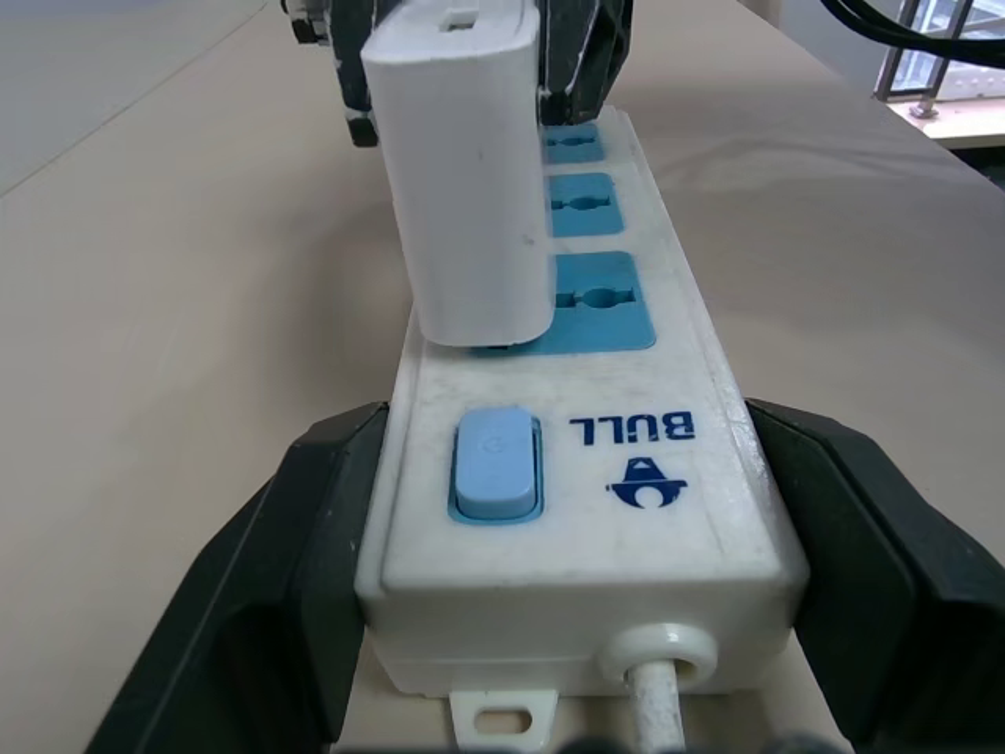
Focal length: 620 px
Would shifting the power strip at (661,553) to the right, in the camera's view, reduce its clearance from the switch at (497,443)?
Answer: no
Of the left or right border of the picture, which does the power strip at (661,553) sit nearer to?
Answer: right
